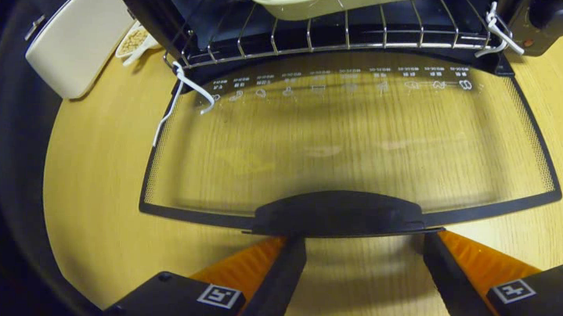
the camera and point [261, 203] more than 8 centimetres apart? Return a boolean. True
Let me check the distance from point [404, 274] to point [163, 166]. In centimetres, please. Roughly 20.3 centimetres
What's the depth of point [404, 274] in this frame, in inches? Roughly 5.1 inches
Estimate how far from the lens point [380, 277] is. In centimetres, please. Roughly 13.3 centimetres
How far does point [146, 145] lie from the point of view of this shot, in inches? Roughly 8.9 inches
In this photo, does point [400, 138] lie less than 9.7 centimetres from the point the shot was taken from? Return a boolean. False
